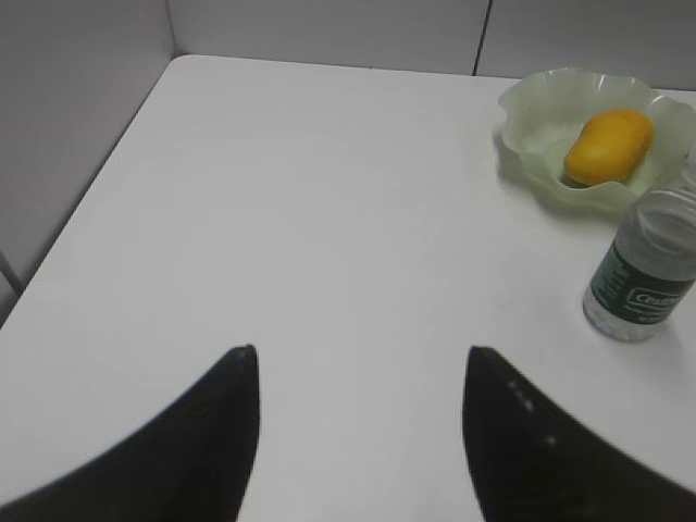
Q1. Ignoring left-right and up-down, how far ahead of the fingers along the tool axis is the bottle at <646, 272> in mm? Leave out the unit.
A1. 240

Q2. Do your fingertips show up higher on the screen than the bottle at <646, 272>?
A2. no

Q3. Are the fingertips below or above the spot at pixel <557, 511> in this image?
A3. above

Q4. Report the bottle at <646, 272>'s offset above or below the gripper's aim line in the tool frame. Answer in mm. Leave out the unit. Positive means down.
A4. 77

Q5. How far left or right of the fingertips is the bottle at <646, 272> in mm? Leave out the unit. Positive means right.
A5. 201

